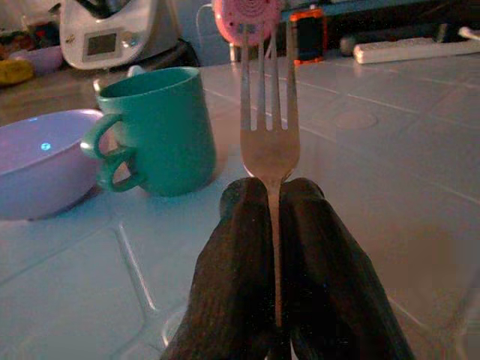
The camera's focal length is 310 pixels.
Estimate the camera's range to the fork.
A. 115 millimetres B. 438 millimetres C. 855 millimetres D. 224 millimetres
A

Estimate the camera's range to the mug.
A. 134 millimetres B. 84 millimetres C. 213 millimetres D. 53 millimetres
C

With the gripper opened to 200 millimetres, will the mug fit between the fingers?
A. Yes B. No
A

